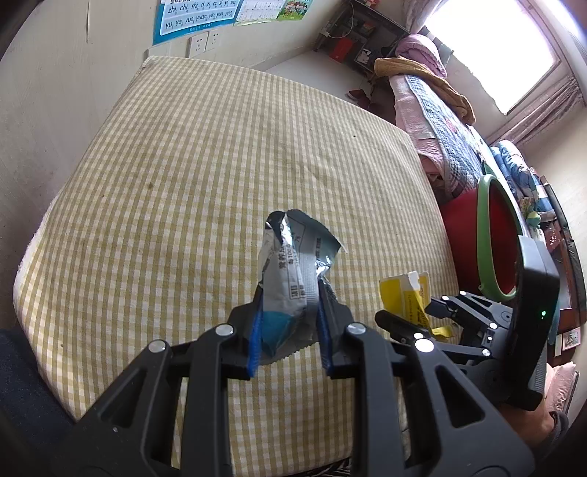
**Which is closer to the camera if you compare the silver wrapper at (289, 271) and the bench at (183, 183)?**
silver wrapper

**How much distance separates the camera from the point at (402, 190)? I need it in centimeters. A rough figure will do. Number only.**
33

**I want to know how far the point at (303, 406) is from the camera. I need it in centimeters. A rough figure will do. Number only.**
15

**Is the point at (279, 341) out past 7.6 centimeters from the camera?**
yes

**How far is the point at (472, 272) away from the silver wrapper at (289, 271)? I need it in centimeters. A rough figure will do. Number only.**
36

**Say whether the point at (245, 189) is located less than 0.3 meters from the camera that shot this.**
yes

